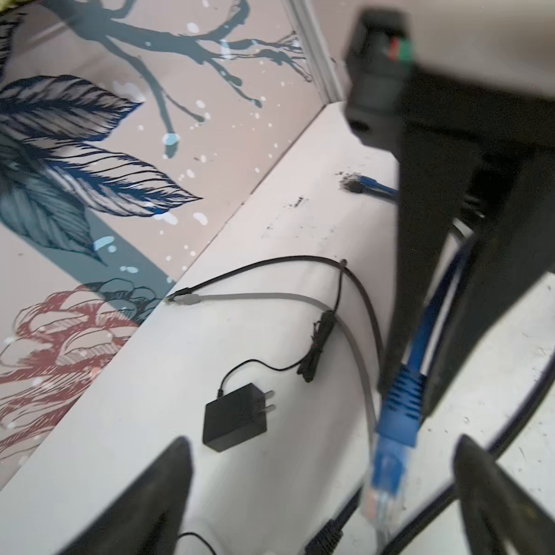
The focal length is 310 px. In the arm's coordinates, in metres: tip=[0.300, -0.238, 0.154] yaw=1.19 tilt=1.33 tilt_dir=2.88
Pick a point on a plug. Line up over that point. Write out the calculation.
Plug: pixel (398, 417)
Spot straight below the gripper: (419, 539)
Error right in the picture ≈ 0.025 m (as if seen from straight overhead; perspective puts the point's pixel left of the landing spot)
Error up in the picture ≈ 0.008 m
Picture right, in the arm's axes = (cos(yaw), sin(yaw)) = (cos(1.19), sin(1.19)) = (0.372, 0.928)
Picture up, in the arm's axes = (-sin(yaw), cos(yaw)) = (-0.928, 0.372)
Move = error right * picture right + error up * picture up = 0.025 * (0.372, 0.928) + 0.008 * (-0.928, 0.372) = (0.002, 0.026) m
New position = tip + move = (0.300, -0.238) + (0.002, 0.026) = (0.302, -0.212) m
Length of the move = sqrt(0.002^2 + 0.026^2) = 0.026 m
Lined up already (within 0.02 m)? 0.026 >= 0.02, so no
